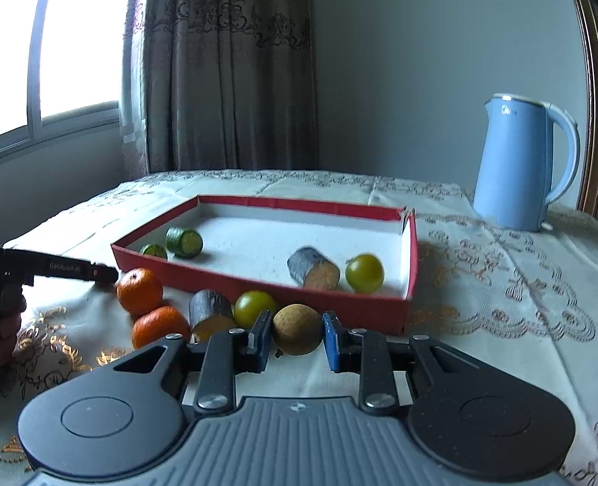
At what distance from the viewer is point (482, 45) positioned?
2.453 ft

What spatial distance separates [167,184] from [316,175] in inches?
14.51

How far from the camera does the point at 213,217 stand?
426 millimetres

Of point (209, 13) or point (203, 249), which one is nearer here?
point (203, 249)

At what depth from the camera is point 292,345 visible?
119mm

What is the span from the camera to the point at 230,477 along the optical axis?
1.36 inches

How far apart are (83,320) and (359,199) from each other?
0.453 metres

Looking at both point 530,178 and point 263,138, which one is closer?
point 530,178

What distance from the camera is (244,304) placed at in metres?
0.197

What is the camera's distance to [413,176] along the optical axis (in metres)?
1.149

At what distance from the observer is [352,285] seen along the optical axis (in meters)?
0.244

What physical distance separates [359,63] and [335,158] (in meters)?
0.490

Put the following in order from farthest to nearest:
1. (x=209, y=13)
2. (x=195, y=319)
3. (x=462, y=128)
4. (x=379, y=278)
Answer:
(x=462, y=128)
(x=209, y=13)
(x=379, y=278)
(x=195, y=319)

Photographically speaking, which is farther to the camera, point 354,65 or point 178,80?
point 354,65

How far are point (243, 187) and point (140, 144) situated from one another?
532 millimetres

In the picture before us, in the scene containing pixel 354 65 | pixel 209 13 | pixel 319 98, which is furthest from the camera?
pixel 319 98

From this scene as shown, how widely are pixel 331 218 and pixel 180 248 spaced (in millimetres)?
195

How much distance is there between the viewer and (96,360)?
164mm

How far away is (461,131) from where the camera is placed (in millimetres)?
951

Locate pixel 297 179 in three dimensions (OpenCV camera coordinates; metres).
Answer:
(-0.003, -0.139, 0.618)

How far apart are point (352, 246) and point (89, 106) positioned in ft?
3.452

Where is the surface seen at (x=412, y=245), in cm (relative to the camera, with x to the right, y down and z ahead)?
(11.4, 0.2, 27.2)

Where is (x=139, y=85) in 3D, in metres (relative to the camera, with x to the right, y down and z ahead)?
(-0.529, -0.530, 0.734)
